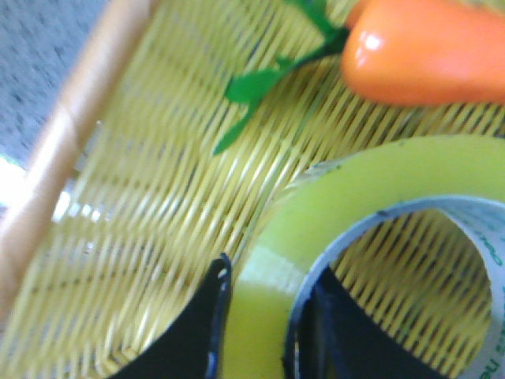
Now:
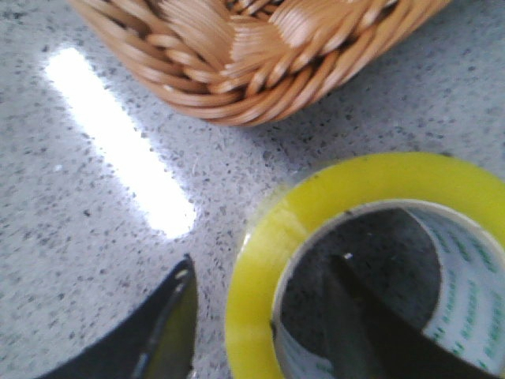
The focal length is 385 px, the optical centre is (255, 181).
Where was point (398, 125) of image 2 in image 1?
out of view
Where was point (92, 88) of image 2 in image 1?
out of view
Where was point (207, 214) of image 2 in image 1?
out of view
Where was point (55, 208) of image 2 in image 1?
out of view
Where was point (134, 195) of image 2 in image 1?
out of view
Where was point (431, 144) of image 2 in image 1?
out of view
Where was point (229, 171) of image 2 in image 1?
out of view
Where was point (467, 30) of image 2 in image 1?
out of view
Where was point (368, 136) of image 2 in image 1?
out of view
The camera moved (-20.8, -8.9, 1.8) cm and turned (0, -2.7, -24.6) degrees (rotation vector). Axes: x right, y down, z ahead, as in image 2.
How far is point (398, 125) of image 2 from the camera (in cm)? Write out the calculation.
Same point in image 1: out of view, so can't triangulate
Depth by eye ≈ 16.4 cm
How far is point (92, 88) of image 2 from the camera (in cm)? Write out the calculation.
Same point in image 1: out of view, so can't triangulate
Depth by eye ≈ 16.1 cm
